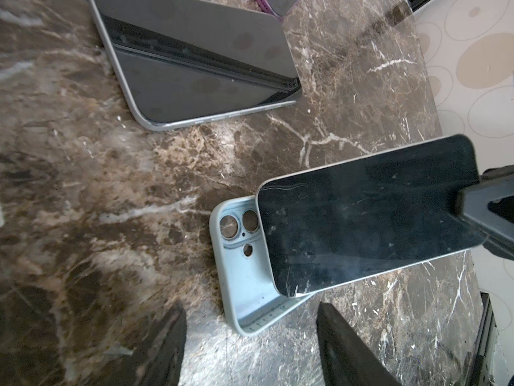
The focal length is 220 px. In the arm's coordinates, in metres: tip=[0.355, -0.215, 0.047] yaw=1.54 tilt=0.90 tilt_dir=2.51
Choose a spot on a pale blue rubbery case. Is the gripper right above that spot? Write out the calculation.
Pale blue rubbery case: pixel (239, 277)
Spot straight below the gripper: (210, 301)
Error right in the image ~ 0.019 m
Error up in the image ~ 0.011 m
Image right, in the arm's axes = (cos(yaw), sin(yaw)) = (cos(1.54), sin(1.54)) = (0.031, 1.000)
Image up, in the arm's axes = (-sin(yaw), cos(yaw)) = (-1.000, 0.031)
Move = error right * image right + error up * image up = 0.019 * (0.031, 1.000) + 0.011 * (-1.000, 0.031) = (-0.010, 0.019) m
New position = tip + move = (0.355, -0.215) + (-0.010, 0.019) = (0.345, -0.196) m
Length of the move = sqrt((-0.010)**2 + 0.019**2) = 0.021 m
Lined up (within 0.02 m)? 0.021 >= 0.02, so no
